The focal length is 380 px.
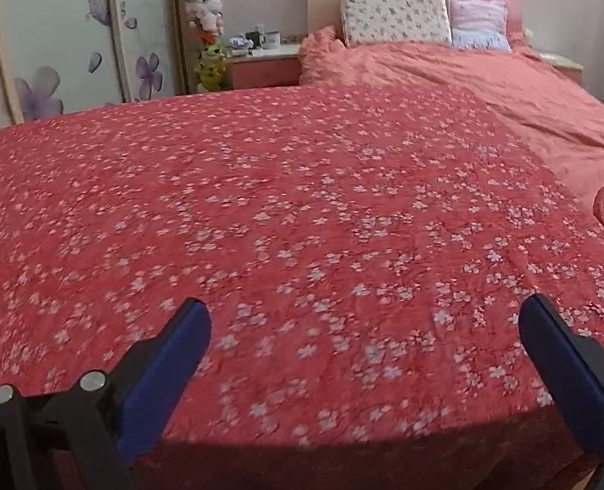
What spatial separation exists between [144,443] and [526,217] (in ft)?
1.092

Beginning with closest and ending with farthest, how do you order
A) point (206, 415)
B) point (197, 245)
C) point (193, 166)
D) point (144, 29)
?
point (206, 415) → point (197, 245) → point (193, 166) → point (144, 29)

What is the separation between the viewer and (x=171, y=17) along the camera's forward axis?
189.3 centimetres

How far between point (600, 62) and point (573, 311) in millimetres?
3136

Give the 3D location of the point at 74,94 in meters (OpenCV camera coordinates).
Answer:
(-0.885, -0.520, 1.145)

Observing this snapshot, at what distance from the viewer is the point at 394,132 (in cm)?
44.0

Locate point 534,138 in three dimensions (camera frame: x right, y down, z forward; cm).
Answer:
(68.4, -31.0, 92.8)

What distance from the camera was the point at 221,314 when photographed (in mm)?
245

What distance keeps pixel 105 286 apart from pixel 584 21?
3153 millimetres

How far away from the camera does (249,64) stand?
188.6 cm

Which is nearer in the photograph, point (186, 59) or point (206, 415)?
point (206, 415)

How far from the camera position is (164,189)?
371 mm

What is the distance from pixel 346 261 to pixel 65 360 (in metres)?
0.219

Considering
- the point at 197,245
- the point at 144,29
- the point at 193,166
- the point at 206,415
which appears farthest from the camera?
the point at 144,29

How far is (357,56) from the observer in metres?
1.621

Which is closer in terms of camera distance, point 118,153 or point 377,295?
point 377,295

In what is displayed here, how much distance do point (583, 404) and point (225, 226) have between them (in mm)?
289

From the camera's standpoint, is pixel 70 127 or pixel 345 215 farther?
pixel 70 127

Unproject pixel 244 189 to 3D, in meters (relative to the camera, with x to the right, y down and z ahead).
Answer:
(-0.056, -0.052, 0.359)

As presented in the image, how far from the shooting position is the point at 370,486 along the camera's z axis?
0.228 metres

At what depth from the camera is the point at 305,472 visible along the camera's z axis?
19.9 centimetres

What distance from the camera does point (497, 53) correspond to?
1.684 metres

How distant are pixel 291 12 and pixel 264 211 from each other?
2.136 m
